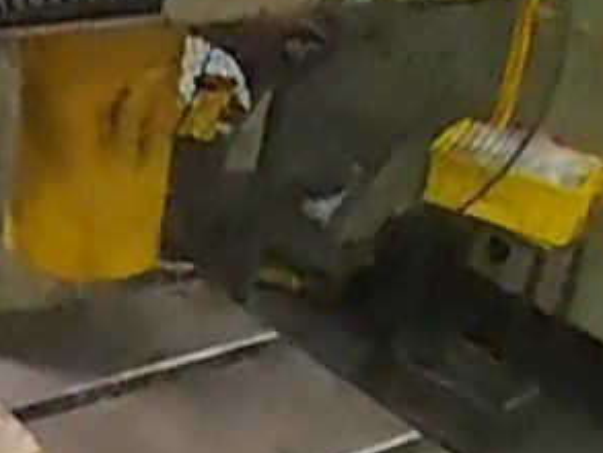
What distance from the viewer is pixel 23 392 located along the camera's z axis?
1032mm

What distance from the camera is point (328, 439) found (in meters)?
1.08

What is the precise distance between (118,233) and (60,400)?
661 millimetres

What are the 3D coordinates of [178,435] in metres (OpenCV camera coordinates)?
(-0.095, 0.161, 1.001)

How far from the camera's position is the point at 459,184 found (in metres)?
2.81

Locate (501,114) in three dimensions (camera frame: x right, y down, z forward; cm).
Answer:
(42.1, -23.8, 281.7)

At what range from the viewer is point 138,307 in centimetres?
122.2

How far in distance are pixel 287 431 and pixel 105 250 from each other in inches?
26.75

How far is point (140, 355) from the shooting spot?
1232 millimetres

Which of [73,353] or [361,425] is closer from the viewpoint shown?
[361,425]

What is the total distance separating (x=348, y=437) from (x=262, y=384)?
0.282 ft

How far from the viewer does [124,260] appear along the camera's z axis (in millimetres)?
405

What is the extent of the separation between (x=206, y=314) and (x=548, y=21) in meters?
1.40

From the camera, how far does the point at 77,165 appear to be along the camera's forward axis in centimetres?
38.2

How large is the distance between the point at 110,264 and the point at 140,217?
0.060 feet

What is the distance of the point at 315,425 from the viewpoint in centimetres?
107.7

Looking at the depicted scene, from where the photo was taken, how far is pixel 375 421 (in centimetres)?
110.0

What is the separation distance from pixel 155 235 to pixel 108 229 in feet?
0.06

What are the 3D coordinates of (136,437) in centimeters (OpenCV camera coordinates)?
(-12.4, 15.9, 97.9)
